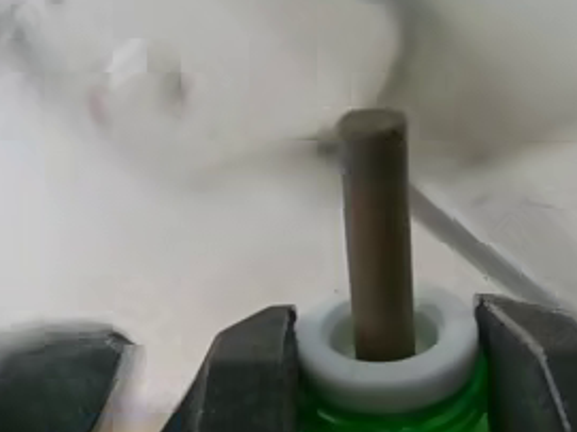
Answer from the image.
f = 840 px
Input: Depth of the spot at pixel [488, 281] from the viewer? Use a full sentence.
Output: The spot at pixel [488, 281] lies at roughly 0.271 meters from the camera.
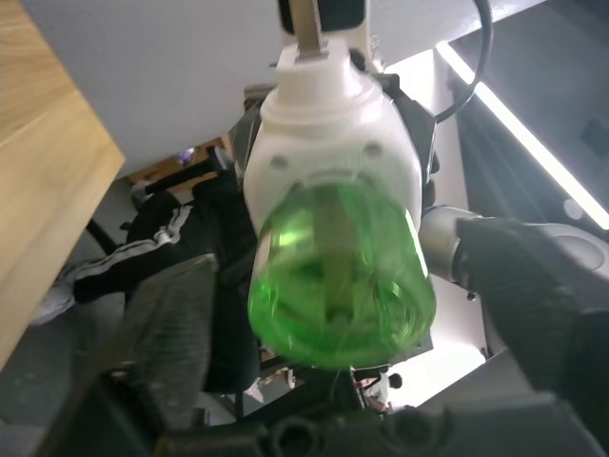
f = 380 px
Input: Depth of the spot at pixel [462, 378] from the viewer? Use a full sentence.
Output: The spot at pixel [462, 378] lies at roughly 0.256 meters from the camera.
